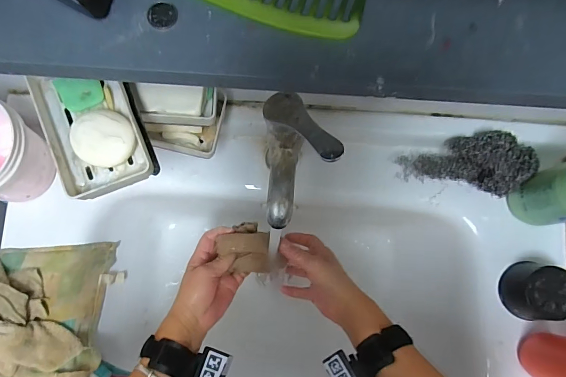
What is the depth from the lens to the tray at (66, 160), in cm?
33.6
